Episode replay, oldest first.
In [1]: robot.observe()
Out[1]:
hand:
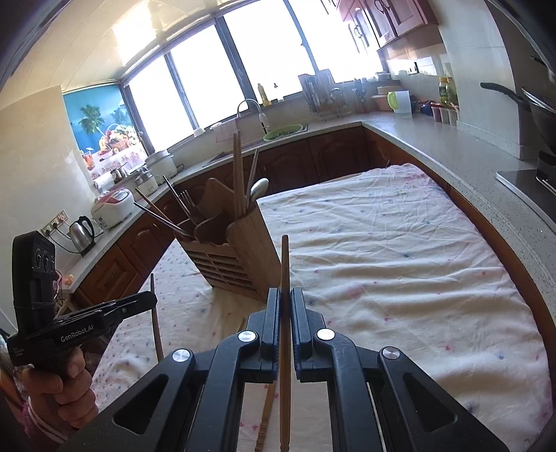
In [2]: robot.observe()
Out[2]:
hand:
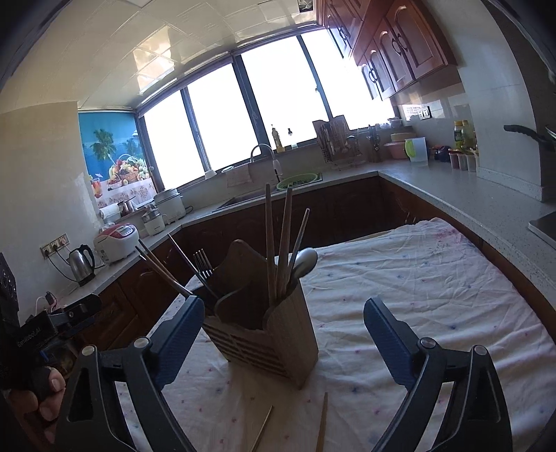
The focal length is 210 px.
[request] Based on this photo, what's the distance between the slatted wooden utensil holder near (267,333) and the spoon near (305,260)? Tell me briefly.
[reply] Best guess: 82 millimetres.
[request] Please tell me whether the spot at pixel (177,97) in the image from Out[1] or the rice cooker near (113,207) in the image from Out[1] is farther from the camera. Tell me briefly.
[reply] I think the spot at pixel (177,97) in the image from Out[1].
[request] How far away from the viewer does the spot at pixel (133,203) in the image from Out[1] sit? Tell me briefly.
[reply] Depth: 1197 millimetres.
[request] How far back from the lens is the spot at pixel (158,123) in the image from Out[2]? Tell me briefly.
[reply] It's 1913 millimetres away.
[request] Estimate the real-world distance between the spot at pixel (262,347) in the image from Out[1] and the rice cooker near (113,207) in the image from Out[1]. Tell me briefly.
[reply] My estimate is 1438 millimetres.
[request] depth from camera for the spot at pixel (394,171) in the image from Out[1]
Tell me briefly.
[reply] Roughly 516 millimetres from the viewpoint.
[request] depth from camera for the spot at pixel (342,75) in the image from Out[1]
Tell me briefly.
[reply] About 1450 millimetres.
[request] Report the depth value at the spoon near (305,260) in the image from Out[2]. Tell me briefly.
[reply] Around 217 millimetres.
